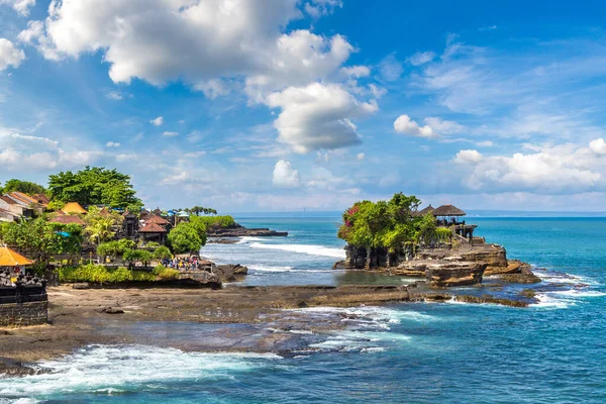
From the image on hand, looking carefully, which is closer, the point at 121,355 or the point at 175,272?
the point at 121,355

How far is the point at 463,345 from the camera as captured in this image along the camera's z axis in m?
35.1

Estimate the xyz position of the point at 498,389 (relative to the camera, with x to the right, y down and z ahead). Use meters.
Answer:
(10.38, 9.95, 27.11)

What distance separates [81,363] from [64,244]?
30.0 metres

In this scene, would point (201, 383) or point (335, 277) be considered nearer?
point (201, 383)

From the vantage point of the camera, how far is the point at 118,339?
3362 cm

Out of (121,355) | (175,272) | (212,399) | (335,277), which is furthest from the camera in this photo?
(335,277)

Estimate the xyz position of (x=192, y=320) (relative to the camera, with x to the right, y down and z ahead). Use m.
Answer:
(-8.73, 9.37, 40.31)

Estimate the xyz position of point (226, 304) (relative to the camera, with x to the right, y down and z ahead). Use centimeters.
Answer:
(-688, 925, 4606)

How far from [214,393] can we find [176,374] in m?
3.24

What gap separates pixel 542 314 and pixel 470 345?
14360mm

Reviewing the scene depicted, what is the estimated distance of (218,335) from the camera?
35.4 meters

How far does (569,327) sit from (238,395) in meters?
29.1

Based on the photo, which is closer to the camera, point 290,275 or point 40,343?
point 40,343

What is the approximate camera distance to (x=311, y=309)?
4616 centimetres

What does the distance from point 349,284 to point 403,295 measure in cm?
1301

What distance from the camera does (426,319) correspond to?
42.7 metres

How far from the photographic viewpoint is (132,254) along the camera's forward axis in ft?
183

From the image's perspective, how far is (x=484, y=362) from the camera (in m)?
31.8

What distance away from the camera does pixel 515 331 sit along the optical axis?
3928cm

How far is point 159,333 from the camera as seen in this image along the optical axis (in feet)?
116

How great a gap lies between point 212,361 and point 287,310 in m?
15.7

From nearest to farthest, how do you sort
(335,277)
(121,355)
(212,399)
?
(212,399) < (121,355) < (335,277)
